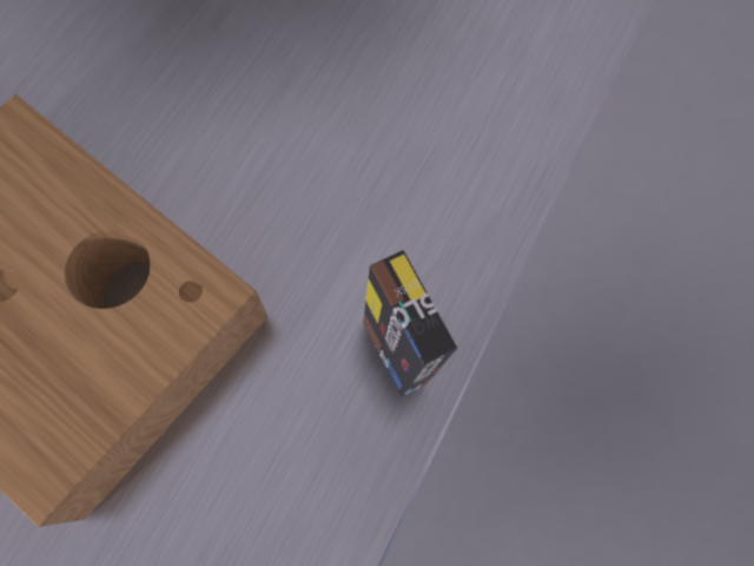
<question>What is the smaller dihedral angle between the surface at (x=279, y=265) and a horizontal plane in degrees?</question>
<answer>0°.</answer>
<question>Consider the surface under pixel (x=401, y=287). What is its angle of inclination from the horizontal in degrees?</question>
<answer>0°.</answer>
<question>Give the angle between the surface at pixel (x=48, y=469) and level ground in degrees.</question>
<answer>0°.</answer>
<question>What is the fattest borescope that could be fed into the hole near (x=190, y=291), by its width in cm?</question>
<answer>1 centimeter.</answer>
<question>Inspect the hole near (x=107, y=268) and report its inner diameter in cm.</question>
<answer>4 centimeters.</answer>
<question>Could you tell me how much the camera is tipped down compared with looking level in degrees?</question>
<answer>72°.</answer>
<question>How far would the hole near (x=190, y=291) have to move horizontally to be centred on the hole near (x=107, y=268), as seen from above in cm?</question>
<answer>4 centimeters.</answer>
